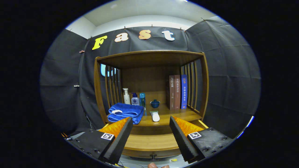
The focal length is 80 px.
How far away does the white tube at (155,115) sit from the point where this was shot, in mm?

363 millimeters.

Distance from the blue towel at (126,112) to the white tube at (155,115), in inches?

5.9 inches.

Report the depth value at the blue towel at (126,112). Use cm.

35.7 centimeters.

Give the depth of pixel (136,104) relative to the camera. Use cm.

54.9 centimeters.

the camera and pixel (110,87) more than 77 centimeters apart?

No.

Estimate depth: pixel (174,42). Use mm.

908 millimeters.

